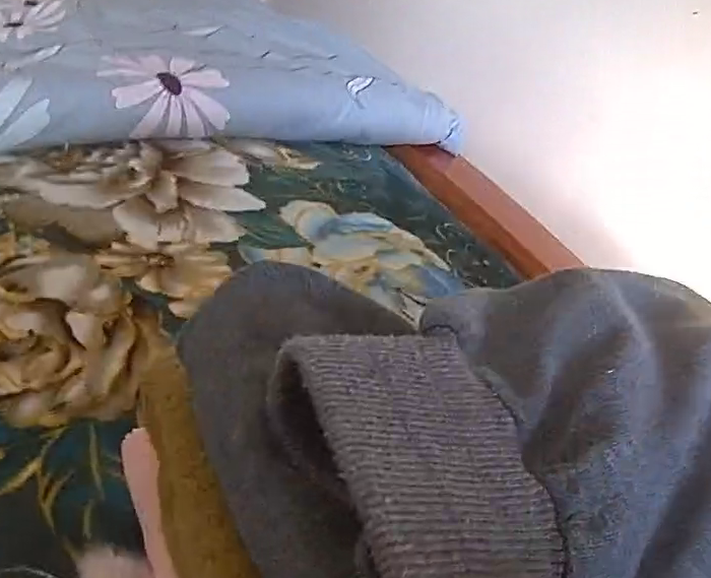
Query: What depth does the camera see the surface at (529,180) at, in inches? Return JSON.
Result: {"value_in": 78.8}
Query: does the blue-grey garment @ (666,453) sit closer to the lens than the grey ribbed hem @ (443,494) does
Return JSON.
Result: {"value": false}
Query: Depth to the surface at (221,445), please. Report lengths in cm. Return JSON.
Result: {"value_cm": 13.2}
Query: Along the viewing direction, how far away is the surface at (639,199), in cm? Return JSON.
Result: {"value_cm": 169.3}
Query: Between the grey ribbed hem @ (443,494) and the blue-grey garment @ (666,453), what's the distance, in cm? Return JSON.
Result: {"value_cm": 6.1}
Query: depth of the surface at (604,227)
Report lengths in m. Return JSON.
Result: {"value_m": 1.784}
